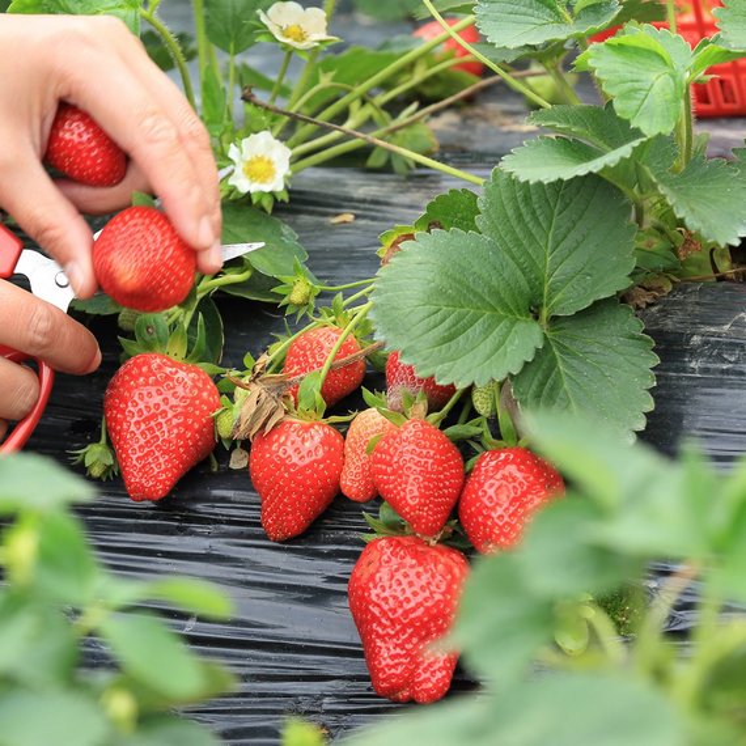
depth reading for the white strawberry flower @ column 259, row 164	25.6 in
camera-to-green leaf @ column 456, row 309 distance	20.6 in
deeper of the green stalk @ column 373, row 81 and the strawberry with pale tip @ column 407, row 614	The green stalk
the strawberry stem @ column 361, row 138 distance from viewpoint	25.1 in
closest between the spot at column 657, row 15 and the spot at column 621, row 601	The spot at column 621, row 601
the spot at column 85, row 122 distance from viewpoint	21.8 in
